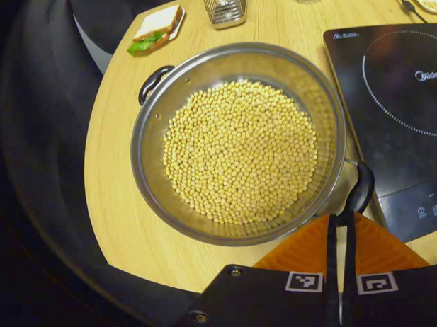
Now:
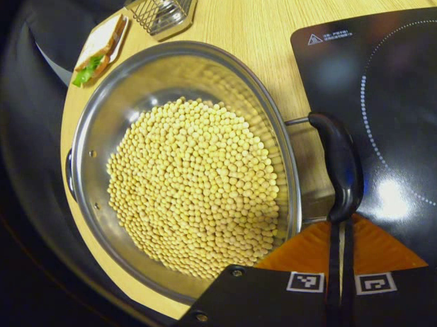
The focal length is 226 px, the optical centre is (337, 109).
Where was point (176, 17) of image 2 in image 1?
[231, 14]
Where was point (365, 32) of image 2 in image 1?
[367, 35]
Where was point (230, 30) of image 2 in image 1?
[275, 29]
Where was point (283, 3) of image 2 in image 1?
[313, 16]
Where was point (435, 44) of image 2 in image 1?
[408, 43]
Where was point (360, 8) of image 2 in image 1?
[364, 23]
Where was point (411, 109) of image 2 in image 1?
[390, 73]
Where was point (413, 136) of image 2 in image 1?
[391, 87]
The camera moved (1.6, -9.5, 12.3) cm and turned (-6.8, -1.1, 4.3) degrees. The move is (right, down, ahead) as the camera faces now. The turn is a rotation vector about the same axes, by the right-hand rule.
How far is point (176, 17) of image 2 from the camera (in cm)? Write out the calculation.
In image 1: (231, 14)
Lens distortion: too large to triangulate
Estimated depth ≈ 24.7 cm
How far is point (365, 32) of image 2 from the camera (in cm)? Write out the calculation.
In image 1: (367, 35)
Lens distortion: too large to triangulate
Estimated depth ≈ 19.2 cm
